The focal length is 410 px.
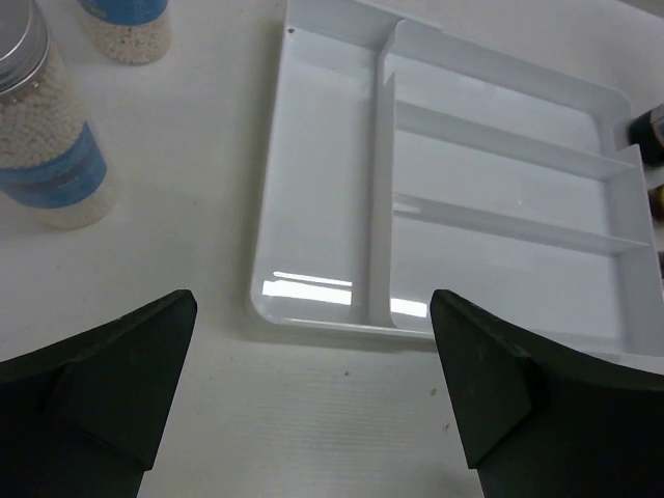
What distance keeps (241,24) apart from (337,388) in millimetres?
304

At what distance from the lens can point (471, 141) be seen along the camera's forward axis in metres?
0.37

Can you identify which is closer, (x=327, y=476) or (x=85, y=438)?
(x=85, y=438)

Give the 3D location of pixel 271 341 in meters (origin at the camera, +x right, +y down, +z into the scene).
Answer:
(-0.037, 0.060, 0.279)

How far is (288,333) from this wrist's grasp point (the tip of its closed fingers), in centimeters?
14.1

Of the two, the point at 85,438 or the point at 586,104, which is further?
the point at 586,104

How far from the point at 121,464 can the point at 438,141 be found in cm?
34.3

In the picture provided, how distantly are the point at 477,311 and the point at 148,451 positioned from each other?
0.334ft

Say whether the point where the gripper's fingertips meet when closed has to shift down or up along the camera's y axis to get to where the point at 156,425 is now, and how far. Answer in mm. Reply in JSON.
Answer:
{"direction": "down", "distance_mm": 34}

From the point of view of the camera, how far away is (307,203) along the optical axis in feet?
1.02

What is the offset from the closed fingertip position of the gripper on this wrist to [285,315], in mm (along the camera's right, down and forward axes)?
(-22, 26, 135)

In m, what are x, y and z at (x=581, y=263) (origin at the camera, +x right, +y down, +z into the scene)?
(0.242, 0.008, 0.376)

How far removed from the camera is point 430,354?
1.017 feet

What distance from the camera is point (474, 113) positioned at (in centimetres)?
38.5

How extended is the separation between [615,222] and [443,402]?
0.27 m

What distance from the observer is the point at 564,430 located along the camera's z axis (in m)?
0.07

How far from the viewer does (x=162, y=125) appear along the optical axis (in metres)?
0.30

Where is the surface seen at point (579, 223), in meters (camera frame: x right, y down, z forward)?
(0.248, -0.030, 0.389)

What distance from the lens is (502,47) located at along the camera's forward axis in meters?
0.42

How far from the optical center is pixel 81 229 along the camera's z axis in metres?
0.26

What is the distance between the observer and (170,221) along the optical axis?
11.07 inches

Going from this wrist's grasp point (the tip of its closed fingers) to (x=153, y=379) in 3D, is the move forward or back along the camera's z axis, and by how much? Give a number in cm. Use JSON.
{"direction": "back", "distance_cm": 3.3}

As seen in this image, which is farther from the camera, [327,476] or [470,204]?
[470,204]

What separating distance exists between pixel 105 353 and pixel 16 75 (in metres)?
0.11

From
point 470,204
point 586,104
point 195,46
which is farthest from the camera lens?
point 586,104

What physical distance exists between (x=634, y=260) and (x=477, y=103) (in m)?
0.21

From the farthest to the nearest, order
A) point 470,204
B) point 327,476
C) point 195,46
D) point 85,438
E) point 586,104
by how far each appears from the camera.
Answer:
1. point 586,104
2. point 470,204
3. point 195,46
4. point 327,476
5. point 85,438
